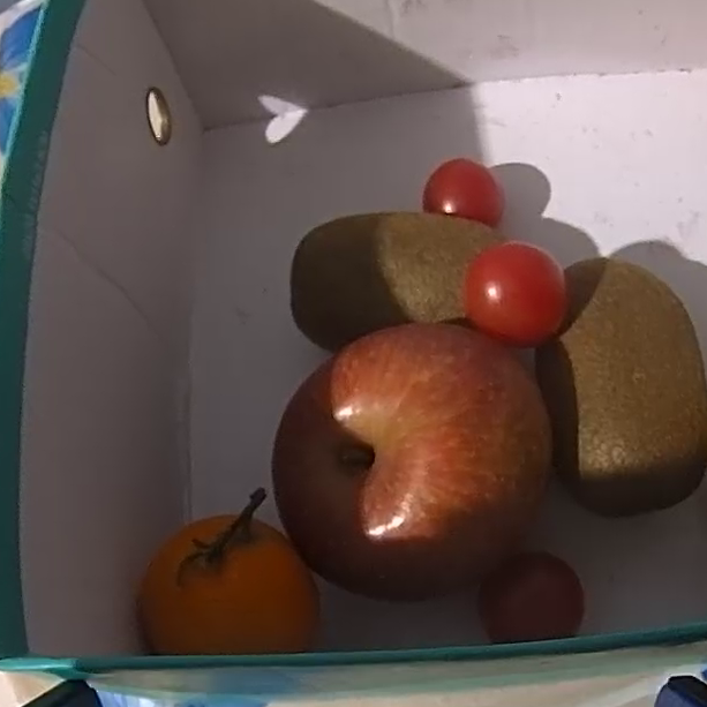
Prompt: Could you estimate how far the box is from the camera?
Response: The box is at a depth of 0.258 metres.

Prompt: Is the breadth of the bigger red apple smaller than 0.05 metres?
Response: no

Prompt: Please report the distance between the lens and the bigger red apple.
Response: Looking through the camera, the bigger red apple is about 0.187 metres away.

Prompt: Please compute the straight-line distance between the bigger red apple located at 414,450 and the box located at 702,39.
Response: The actual distance between the bigger red apple located at 414,450 and the box located at 702,39 is close to 0.194 metres.

